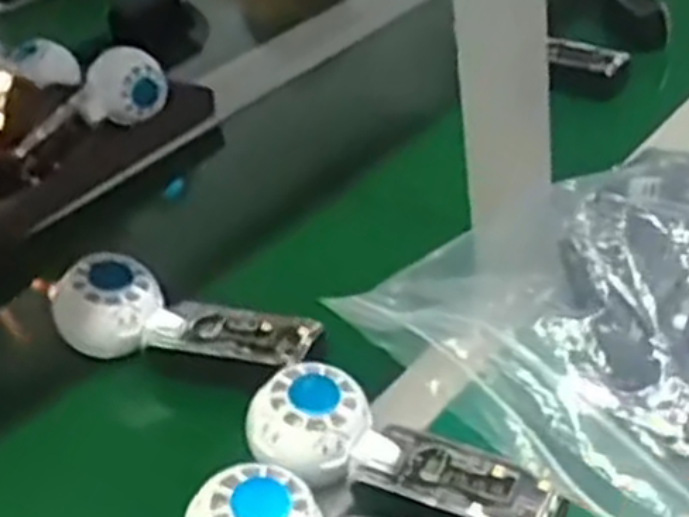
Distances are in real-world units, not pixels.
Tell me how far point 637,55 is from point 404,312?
525mm

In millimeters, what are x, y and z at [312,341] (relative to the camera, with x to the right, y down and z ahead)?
(-17, 50, 620)

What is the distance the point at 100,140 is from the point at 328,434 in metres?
0.456

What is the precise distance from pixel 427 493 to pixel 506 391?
7.1 cm

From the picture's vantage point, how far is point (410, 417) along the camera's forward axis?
53.7 cm

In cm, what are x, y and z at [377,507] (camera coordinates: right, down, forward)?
(1.8, 12.4, 50.5)

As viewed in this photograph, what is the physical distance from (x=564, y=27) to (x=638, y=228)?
1.415ft

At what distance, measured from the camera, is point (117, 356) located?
2.184 feet

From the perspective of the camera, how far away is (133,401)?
66.0 cm

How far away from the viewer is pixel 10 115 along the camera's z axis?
0.827m

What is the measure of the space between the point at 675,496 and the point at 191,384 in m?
0.337

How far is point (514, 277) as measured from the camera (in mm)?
604

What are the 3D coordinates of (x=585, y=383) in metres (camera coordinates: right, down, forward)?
(0.114, 0.059, 0.467)

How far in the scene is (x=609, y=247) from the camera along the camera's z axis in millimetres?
541

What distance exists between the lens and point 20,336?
35.87 inches

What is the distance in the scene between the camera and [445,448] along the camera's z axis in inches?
20.64

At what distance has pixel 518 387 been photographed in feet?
1.548
